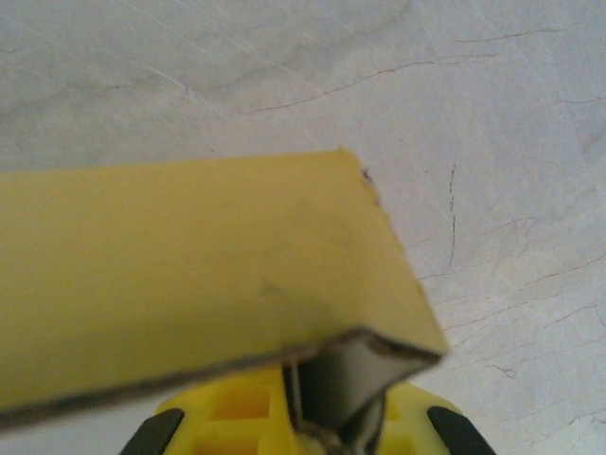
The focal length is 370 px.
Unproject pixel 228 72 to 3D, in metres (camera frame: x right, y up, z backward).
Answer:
(-0.024, 0.053, -0.126)

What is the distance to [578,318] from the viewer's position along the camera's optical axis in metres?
0.20

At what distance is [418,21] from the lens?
0.15 meters

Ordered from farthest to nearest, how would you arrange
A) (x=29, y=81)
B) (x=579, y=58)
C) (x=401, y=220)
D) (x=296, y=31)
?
1. (x=579, y=58)
2. (x=401, y=220)
3. (x=296, y=31)
4. (x=29, y=81)

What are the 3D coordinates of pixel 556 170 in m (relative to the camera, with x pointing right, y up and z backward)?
(0.128, 0.029, -0.183)

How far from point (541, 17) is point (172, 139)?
0.17 metres

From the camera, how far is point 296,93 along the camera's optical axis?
13.5 cm

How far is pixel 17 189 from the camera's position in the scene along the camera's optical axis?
10.8 centimetres

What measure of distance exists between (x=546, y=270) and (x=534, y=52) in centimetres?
10.6

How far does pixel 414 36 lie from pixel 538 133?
80 mm

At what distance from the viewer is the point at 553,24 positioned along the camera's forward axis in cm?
17.1

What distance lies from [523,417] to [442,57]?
0.19 meters

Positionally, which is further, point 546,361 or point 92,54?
point 546,361

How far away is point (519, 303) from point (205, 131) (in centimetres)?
17.0

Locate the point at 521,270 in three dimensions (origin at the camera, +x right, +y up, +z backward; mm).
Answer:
(110, -21, -183)

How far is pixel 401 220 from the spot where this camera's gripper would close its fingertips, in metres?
0.09

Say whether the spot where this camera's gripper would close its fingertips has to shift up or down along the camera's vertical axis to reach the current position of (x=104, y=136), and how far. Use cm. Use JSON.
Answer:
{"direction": "up", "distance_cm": 6.4}

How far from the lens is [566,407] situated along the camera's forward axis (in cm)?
20.8

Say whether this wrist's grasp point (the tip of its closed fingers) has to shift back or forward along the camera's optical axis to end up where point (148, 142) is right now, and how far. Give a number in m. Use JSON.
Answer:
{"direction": "forward", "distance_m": 0.028}

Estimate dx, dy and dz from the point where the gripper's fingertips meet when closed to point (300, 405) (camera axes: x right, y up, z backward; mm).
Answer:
(-1, 4, 27)

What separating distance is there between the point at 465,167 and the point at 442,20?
0.06m

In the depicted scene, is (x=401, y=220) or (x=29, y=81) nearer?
(x=29, y=81)

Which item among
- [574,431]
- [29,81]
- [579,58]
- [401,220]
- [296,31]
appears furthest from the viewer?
[574,431]

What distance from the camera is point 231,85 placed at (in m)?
0.13

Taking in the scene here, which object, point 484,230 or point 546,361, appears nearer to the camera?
point 484,230

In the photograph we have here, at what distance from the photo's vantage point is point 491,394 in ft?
0.61

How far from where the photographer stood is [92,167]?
0.381 feet
